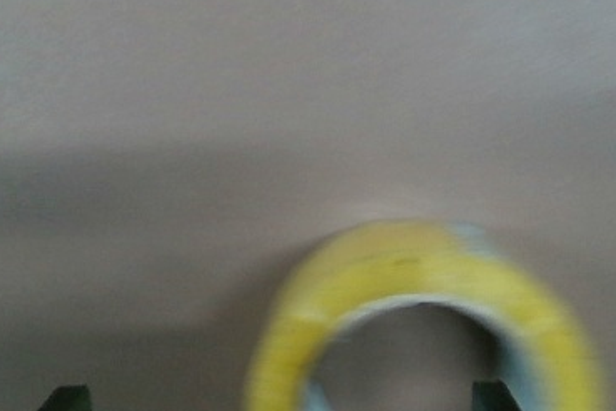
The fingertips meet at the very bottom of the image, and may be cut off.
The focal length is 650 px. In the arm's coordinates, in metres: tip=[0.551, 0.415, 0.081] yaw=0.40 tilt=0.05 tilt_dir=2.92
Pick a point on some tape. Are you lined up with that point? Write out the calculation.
Tape: pixel (426, 381)
Spot straight below the gripper: (296, 345)
Offset right in the picture ≈ 0.045 m
Offset up in the picture ≈ -0.030 m
Picture right, in the arm's axes = (cos(yaw), sin(yaw)) = (cos(0.40), sin(0.40)) = (0.921, 0.389)
Picture up, in the arm's axes = (-sin(yaw), cos(yaw)) = (-0.389, 0.921)
Move = offset right * picture right + offset up * picture up = 0.045 * (0.921, 0.389) + (-0.030) * (-0.389, 0.921) = (0.053, -0.010) m
Target = tip + move = (0.551, 0.415) + (0.053, -0.010) = (0.604, 0.405) m
Distance to move = sqrt(0.053^2 + (-0.010)^2) = 0.054 m
Lined up (within 0.02 m)? 0.054 >= 0.02, so no
